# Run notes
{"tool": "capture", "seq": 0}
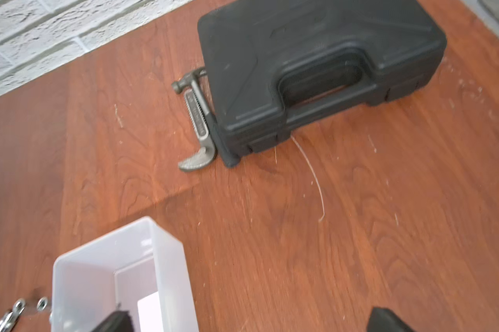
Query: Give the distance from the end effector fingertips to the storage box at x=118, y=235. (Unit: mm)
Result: Roughly 199 millimeters.
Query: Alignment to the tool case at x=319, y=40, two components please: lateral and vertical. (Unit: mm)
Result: 69 millimeters right / 85 millimeters up.
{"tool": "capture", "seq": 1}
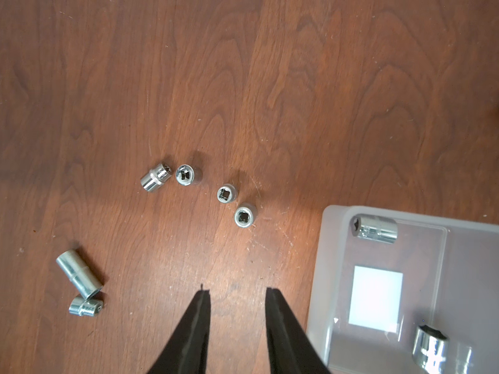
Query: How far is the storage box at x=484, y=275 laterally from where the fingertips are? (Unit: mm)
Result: 187 millimeters right.
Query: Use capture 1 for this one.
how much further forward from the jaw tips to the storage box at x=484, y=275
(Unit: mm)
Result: Roughly 54 millimeters.
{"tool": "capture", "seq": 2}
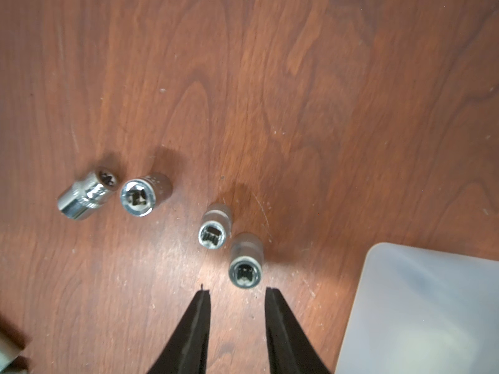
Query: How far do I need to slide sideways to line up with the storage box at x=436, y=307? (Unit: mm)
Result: 110 millimeters right.
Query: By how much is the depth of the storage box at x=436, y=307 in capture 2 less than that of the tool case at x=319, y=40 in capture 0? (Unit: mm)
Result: 158 millimeters.
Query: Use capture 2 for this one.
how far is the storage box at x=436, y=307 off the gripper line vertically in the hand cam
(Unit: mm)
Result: 23 millimeters down.
